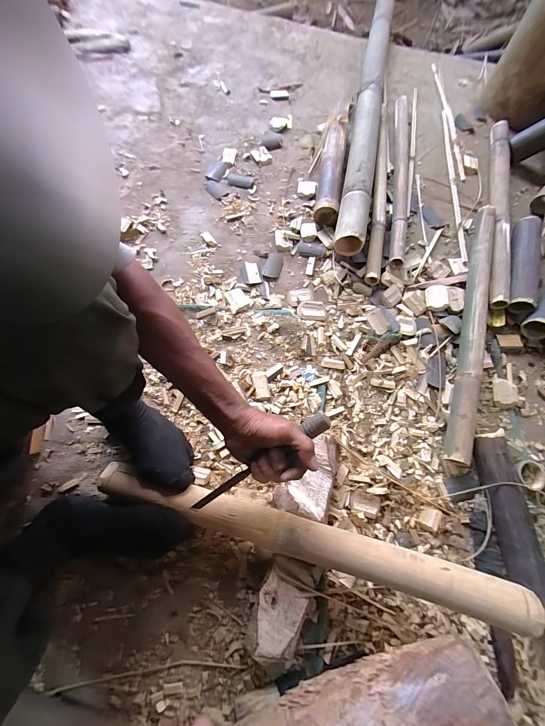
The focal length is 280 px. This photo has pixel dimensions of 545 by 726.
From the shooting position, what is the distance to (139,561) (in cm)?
46.7

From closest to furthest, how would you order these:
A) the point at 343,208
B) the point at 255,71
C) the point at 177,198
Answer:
the point at 343,208 → the point at 177,198 → the point at 255,71

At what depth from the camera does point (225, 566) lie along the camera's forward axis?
47.2 cm

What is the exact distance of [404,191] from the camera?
73.5 centimetres

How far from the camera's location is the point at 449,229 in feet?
2.416

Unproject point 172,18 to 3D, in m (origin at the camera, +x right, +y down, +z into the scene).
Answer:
(-0.350, -1.199, 0.974)

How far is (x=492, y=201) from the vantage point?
28.48 inches

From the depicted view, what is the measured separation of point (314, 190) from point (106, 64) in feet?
2.546

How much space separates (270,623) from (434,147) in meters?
1.213

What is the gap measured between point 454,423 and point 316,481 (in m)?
0.289

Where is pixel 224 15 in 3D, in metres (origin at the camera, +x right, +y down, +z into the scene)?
(-0.170, -1.236, 0.993)

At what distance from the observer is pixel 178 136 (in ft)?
2.632

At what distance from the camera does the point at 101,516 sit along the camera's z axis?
430 millimetres

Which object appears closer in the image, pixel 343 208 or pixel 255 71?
pixel 343 208

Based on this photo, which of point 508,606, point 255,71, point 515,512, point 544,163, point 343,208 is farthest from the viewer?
point 255,71

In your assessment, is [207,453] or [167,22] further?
[167,22]

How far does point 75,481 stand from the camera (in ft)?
1.637

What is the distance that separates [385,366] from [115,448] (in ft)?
1.838

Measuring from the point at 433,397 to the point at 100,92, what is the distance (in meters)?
1.239

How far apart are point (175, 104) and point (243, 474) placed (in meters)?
1.078

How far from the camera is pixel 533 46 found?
0.749 metres

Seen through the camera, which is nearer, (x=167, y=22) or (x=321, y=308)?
(x=321, y=308)

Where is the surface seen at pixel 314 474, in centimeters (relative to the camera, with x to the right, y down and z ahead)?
(7.3, 19.2, 48.4)
